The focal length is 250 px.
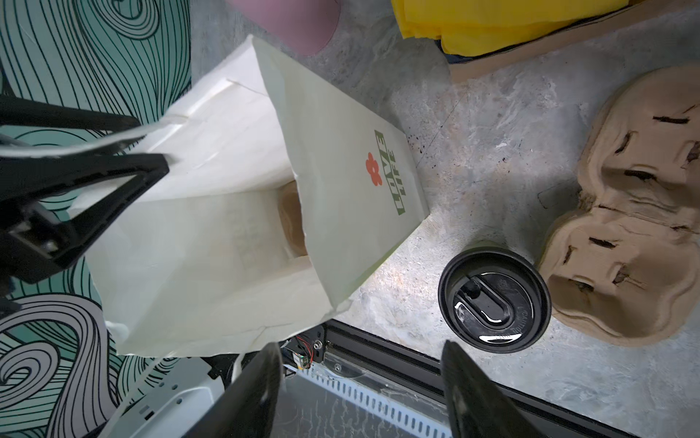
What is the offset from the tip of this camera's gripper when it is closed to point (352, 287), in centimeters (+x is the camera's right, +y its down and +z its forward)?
(-0.3, -1.5, 3.4)

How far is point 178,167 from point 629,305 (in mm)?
415

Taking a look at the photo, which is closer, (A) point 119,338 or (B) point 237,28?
(A) point 119,338

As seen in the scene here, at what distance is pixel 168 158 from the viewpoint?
168 mm

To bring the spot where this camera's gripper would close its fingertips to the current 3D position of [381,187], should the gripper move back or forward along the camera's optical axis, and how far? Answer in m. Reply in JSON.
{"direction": "forward", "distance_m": 0.102}

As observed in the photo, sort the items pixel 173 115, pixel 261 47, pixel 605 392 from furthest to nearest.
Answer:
pixel 605 392 > pixel 173 115 > pixel 261 47

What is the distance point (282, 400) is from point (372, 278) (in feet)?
1.08

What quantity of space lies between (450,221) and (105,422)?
765mm

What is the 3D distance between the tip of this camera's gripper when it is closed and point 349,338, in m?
0.35

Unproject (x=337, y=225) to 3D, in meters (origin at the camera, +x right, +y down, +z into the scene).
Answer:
(-0.012, 0.005, 0.129)

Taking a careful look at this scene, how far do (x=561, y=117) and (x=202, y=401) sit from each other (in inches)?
20.15

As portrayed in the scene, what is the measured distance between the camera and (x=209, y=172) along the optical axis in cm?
22.3

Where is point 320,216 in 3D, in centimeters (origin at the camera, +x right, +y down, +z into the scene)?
(-1.9, 0.0, 11.8)

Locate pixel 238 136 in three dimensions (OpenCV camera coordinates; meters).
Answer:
(-0.088, -0.054, 0.178)

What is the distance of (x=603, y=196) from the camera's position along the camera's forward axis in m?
0.22

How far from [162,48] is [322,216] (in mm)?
619

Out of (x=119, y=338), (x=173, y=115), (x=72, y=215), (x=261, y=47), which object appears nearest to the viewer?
(x=261, y=47)

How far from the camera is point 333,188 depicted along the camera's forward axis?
133 mm

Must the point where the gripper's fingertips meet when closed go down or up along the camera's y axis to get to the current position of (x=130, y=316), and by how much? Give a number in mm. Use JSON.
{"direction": "down", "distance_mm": 27}

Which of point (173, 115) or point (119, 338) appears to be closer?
point (173, 115)

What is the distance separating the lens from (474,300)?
0.21 m

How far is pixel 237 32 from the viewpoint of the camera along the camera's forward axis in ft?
1.44

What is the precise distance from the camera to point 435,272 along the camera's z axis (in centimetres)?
34.4

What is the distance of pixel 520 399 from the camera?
0.32 meters

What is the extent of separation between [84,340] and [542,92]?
0.81 m

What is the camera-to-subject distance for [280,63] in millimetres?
120
